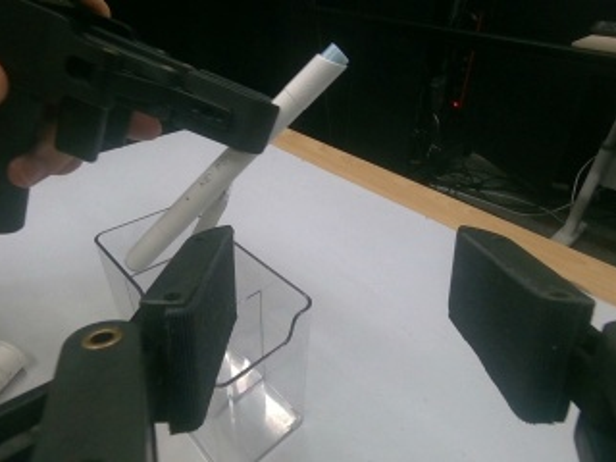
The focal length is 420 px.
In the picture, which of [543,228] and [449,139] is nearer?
[543,228]

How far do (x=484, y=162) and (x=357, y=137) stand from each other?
3.128 ft

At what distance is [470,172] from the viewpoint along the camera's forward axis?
7.281ft

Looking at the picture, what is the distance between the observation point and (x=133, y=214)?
450mm

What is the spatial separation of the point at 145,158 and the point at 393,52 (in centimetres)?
119.2

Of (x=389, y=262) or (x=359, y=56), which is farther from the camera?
(x=359, y=56)

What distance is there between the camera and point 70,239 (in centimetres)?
40.6

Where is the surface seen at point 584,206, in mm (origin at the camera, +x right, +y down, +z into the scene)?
(1017, -89, 1555)

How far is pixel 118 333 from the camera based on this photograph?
67 millimetres

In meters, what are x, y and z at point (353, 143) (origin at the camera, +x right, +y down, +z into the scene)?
(0.182, -0.354, 1.699)

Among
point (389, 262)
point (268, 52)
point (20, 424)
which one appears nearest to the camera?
point (20, 424)

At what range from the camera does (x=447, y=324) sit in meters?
0.338

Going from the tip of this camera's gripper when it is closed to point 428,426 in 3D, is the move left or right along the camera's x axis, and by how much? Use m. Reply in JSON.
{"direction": "right", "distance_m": 0.069}

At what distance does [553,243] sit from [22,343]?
520 millimetres

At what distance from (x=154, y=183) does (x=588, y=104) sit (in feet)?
5.336

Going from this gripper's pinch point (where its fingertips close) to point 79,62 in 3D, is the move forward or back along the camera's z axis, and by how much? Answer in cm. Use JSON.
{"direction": "forward", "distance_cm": 2.9}

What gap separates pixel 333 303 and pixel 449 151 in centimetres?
204.3

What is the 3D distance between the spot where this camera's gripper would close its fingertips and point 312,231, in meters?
0.327

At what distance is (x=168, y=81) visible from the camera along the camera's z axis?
159 millimetres

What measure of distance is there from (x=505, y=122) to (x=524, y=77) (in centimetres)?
20.3

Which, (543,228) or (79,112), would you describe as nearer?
(79,112)

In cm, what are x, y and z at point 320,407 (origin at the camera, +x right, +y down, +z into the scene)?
(0.8, 11.4, 27.1)

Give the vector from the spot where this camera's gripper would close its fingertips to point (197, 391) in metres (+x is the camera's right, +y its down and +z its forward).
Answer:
(-0.026, 0.022, -0.039)

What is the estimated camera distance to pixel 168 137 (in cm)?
63.2

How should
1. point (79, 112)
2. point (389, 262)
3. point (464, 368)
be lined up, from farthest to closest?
point (389, 262)
point (464, 368)
point (79, 112)

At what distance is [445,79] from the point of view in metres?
2.007

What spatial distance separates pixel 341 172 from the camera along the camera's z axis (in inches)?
23.71
